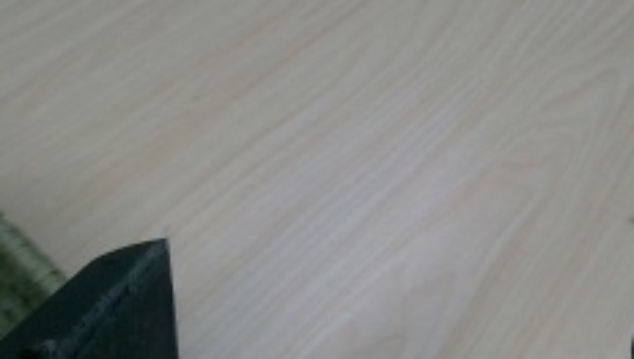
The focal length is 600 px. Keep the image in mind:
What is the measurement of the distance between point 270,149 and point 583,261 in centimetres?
17.6

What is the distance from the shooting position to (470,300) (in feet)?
0.905

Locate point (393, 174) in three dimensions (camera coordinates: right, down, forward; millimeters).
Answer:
(42, -3, 325)

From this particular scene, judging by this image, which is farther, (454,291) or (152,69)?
(152,69)

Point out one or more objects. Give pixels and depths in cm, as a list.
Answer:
- bare wooden table (432, 141): 34.0 cm

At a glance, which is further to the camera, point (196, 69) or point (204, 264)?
point (196, 69)

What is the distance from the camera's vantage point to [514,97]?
1.193 ft

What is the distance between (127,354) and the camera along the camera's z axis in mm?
81

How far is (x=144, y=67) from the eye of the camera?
0.381 m

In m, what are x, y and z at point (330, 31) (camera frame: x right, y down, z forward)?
(0.010, -0.097, 0.403)

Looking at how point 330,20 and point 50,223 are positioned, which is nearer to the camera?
point 50,223

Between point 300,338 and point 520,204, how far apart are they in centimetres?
13.8

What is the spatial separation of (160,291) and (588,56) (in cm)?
37.3

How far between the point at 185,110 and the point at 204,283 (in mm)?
118

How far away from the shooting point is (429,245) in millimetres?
295

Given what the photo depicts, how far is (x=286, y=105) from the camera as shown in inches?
14.12

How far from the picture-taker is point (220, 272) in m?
0.287

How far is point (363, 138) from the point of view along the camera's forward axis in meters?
0.341
